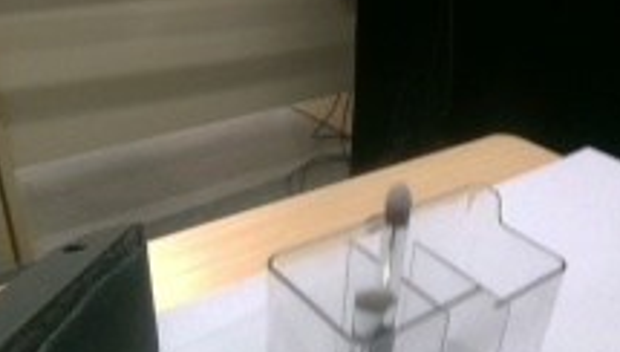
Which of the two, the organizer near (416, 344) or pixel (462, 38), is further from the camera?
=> pixel (462, 38)
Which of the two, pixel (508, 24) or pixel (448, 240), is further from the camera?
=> pixel (508, 24)
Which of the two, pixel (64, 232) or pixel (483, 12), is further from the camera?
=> pixel (64, 232)
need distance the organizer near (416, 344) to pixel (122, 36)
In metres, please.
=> 1.33
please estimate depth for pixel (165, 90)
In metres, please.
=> 1.54
